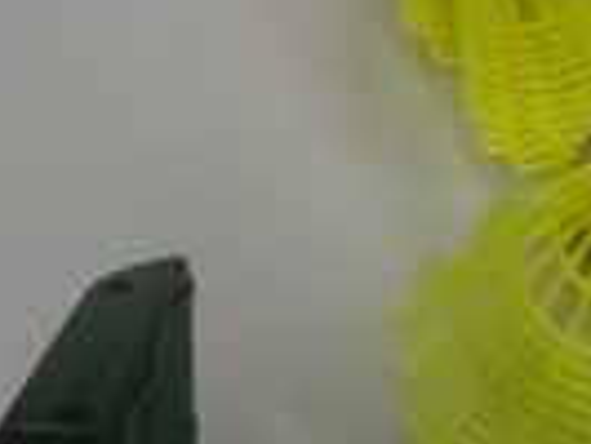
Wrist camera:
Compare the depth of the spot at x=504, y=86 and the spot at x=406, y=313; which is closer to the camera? the spot at x=406, y=313
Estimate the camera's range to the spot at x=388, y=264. about 0.171 m
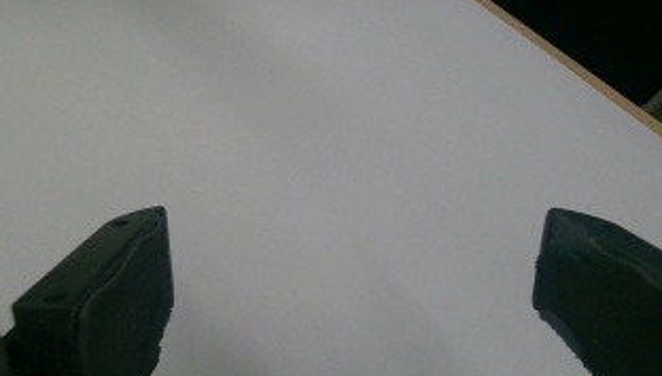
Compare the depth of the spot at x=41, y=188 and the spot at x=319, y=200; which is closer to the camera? the spot at x=41, y=188
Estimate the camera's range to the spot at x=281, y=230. about 0.173 m
